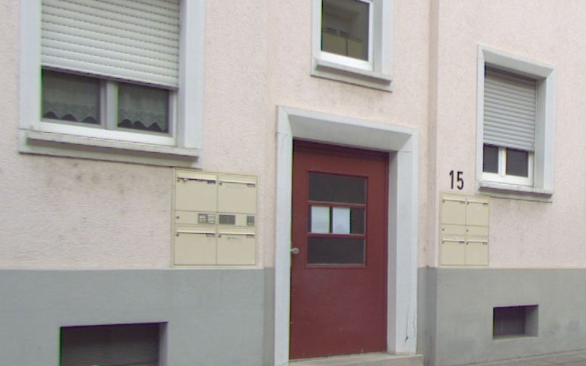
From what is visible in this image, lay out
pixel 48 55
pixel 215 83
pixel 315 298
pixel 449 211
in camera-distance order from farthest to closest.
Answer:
pixel 449 211 > pixel 315 298 > pixel 215 83 > pixel 48 55

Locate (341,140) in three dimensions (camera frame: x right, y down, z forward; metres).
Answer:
(0.51, -0.42, 7.31)

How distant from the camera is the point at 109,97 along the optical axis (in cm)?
624

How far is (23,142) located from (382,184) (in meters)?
3.52

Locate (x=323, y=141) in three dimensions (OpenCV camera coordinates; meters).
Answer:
(0.33, -0.40, 7.39)

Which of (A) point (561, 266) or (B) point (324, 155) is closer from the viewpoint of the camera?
(B) point (324, 155)

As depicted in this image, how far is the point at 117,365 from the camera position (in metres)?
6.04

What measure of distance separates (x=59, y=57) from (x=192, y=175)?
1.30 m

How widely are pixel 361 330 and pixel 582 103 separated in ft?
14.0

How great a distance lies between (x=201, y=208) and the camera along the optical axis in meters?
6.32

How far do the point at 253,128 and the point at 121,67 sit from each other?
1171 millimetres

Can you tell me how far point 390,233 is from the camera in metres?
7.63

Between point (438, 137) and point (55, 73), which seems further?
point (438, 137)

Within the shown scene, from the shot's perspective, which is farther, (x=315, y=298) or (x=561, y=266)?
(x=561, y=266)

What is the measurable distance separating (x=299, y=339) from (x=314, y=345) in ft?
0.69

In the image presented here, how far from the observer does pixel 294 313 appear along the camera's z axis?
7.05 metres

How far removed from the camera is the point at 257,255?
21.4 ft

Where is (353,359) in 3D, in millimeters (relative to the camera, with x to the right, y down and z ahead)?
(599, 1729, 7104)

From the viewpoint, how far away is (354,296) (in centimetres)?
739

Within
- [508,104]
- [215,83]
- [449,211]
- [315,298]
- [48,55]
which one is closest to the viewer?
[48,55]

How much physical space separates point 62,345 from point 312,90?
3139 mm

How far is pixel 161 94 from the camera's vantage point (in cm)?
650

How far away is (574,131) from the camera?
348 inches
